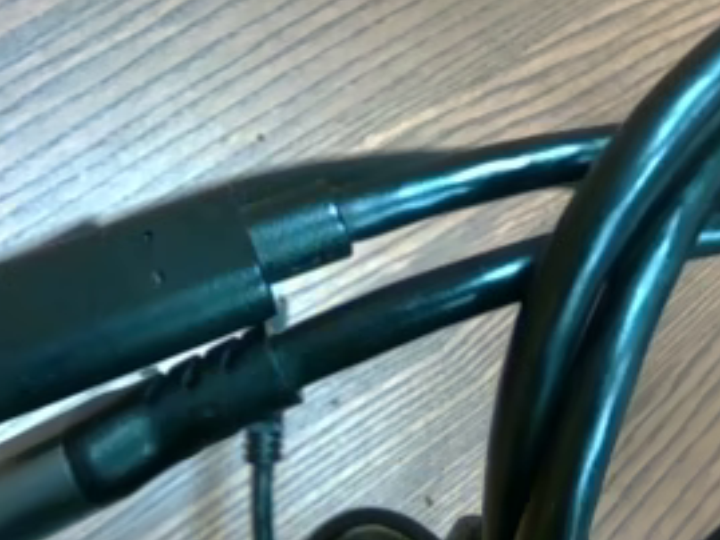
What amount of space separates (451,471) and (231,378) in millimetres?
281

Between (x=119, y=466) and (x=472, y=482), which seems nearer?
(x=119, y=466)

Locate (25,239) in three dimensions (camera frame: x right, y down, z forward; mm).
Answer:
(-118, -11, 343)

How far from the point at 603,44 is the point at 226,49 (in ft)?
0.60

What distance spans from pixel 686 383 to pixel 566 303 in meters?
0.35

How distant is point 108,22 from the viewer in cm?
37.0

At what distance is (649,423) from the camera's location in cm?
38.0

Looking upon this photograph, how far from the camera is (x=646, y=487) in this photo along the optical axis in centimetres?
37.2

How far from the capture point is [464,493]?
35.4 centimetres

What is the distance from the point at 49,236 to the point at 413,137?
0.15 m

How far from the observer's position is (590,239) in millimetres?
71

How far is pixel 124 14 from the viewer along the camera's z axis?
0.37 metres

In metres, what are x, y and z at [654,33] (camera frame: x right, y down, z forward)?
(0.153, -0.124, 0.433)

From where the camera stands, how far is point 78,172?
0.35 m

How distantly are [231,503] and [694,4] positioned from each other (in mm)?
340

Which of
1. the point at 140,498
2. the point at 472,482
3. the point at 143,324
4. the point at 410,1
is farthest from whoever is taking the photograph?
the point at 410,1

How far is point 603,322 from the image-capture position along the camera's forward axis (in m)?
0.07

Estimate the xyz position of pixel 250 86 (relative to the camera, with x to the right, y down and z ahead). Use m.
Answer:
(-0.044, -0.076, 0.376)

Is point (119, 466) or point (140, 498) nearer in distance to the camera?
point (119, 466)

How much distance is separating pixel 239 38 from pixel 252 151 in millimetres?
50

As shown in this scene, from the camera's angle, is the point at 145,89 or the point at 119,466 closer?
the point at 119,466

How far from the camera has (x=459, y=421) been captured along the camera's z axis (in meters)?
0.36

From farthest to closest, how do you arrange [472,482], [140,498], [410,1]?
1. [410,1]
2. [472,482]
3. [140,498]
